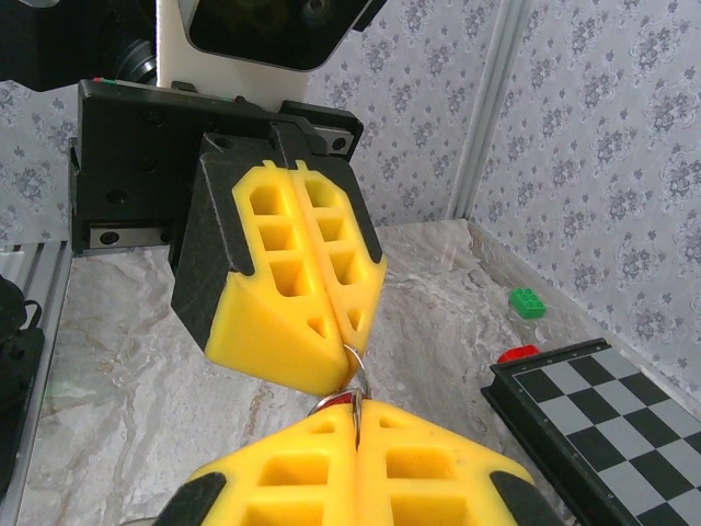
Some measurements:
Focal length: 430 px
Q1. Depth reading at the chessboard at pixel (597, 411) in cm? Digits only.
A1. 44.4

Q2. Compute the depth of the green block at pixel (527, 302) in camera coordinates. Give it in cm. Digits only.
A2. 63.0

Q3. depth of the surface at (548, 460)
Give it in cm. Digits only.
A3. 41.6

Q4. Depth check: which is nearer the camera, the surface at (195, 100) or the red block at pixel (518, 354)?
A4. surface at (195, 100)

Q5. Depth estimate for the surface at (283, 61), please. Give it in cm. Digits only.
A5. 12.4

